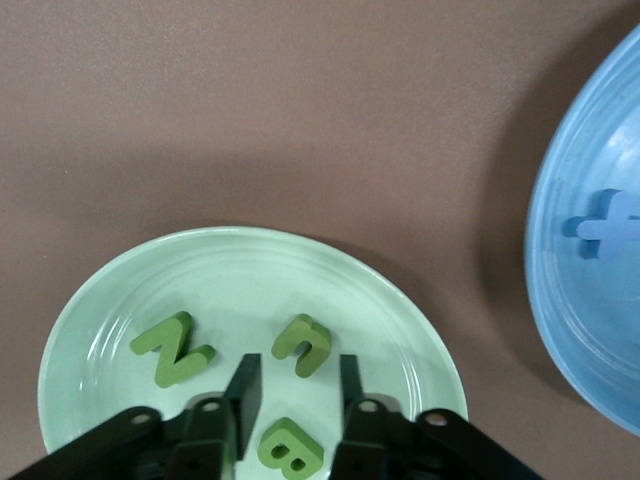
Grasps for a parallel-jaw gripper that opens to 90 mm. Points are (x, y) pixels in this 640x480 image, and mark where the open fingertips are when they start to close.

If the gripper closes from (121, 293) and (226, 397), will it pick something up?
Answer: No

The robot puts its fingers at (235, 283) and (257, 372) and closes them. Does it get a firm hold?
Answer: No

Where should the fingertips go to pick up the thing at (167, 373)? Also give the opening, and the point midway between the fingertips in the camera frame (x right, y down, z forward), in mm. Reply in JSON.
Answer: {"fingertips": [[160, 404], [192, 282]], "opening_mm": 74, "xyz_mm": [-74, 51, 192]}

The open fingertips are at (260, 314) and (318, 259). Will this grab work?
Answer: No

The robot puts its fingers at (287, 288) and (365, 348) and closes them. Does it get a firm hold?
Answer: No

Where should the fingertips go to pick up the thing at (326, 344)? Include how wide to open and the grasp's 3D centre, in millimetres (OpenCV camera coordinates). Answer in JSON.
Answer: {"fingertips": [[266, 312], [341, 372]], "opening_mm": 47, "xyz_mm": [-9, 47, 185]}

